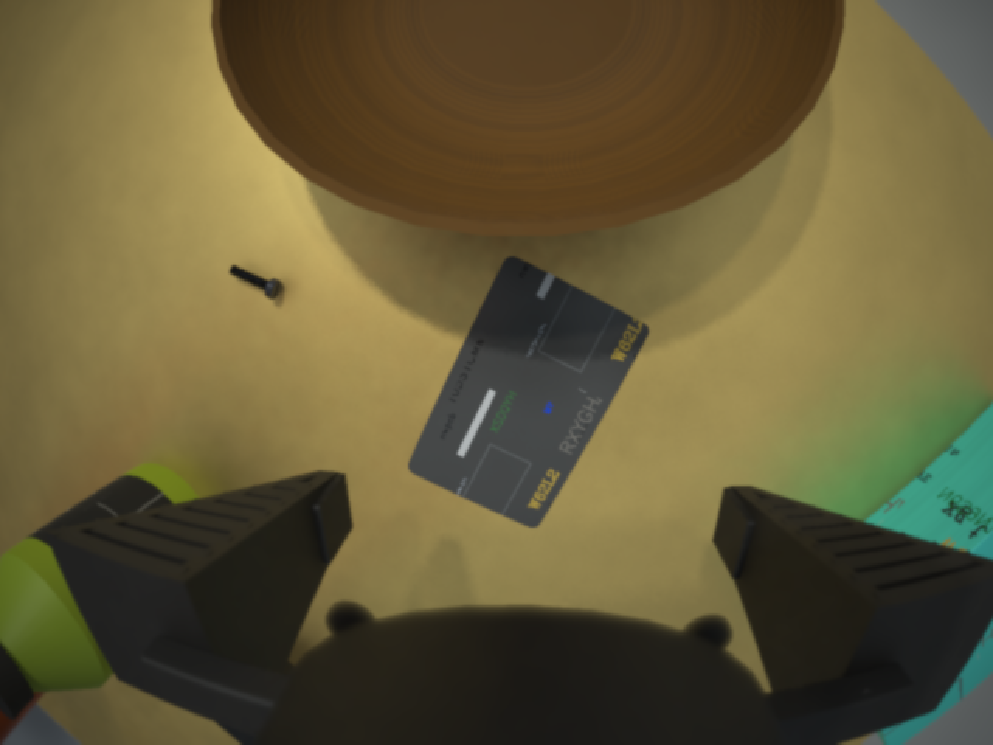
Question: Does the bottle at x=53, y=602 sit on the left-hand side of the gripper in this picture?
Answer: Yes

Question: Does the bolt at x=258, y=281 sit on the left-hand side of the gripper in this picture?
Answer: Yes

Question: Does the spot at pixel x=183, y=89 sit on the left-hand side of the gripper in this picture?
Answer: Yes

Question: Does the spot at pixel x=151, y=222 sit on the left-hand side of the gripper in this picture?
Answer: Yes

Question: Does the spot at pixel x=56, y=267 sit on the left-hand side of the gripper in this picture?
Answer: Yes

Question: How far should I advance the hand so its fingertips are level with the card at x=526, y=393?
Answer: Estimated 6.6 cm.

